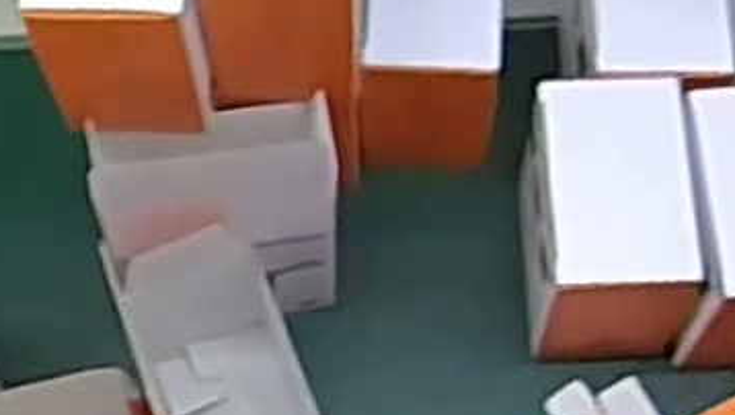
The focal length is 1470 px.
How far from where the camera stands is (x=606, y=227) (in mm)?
635

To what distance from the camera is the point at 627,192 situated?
2.102 ft

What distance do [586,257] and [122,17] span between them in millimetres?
222

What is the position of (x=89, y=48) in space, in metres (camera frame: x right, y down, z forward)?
(-0.109, -0.063, 0.574)

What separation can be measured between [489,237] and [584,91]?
0.420 ft

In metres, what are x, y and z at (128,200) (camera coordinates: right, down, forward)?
(-0.097, -0.003, 0.594)

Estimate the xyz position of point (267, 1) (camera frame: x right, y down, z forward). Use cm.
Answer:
(-3.9, -8.2, 58.0)

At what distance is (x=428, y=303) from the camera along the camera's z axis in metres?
0.760

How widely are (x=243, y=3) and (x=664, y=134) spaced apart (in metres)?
0.197

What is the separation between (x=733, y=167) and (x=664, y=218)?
40mm

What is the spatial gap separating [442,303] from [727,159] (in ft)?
0.590

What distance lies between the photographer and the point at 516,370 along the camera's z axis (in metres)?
0.756

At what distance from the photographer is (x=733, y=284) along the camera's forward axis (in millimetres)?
624

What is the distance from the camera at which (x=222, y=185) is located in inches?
23.74

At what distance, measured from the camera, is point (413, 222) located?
2.486ft

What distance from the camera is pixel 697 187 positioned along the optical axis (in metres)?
0.640

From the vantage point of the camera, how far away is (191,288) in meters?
0.628
